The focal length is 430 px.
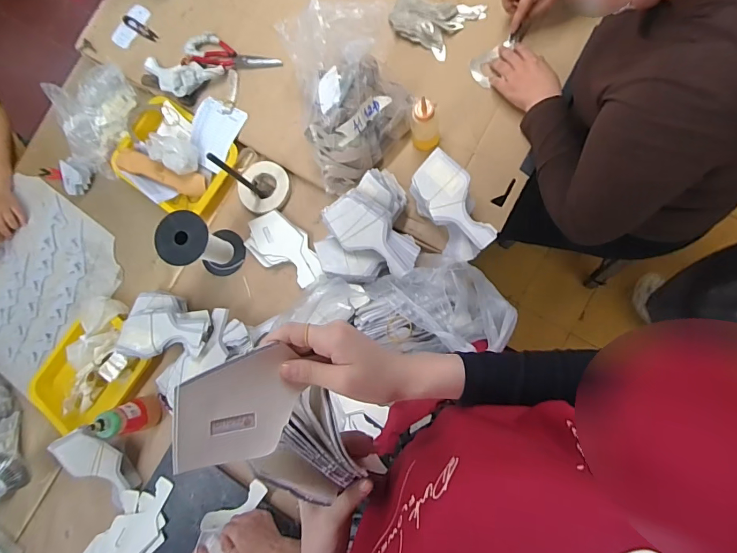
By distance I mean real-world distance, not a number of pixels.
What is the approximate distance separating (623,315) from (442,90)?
100.0 centimetres

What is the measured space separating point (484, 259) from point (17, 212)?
1.298m

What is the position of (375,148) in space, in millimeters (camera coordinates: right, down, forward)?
(12, -236, 787)

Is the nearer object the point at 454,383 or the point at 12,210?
the point at 454,383

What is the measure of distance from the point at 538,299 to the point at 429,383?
1.160m

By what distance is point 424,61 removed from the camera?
838 millimetres

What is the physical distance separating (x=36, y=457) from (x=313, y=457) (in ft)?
2.907

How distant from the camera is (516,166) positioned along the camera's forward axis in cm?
77.8

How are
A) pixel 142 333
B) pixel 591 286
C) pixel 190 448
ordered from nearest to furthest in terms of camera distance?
pixel 190 448 < pixel 142 333 < pixel 591 286

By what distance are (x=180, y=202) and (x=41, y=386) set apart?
0.490 m

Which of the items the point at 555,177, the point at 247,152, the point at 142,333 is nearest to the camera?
the point at 555,177

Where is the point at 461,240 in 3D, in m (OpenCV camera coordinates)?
(0.163, -0.063, 0.746)

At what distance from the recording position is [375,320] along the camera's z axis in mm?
731

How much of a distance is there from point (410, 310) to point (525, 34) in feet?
1.866

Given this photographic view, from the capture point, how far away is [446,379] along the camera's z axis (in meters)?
0.382

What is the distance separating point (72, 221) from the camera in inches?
37.75

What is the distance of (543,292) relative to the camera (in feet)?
4.642

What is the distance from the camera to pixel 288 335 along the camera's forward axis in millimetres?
357

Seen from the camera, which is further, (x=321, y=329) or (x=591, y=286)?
(x=591, y=286)

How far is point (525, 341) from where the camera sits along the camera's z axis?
4.659ft

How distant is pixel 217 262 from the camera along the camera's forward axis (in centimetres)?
87.4

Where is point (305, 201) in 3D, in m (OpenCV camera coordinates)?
(-0.129, -0.155, 0.873)
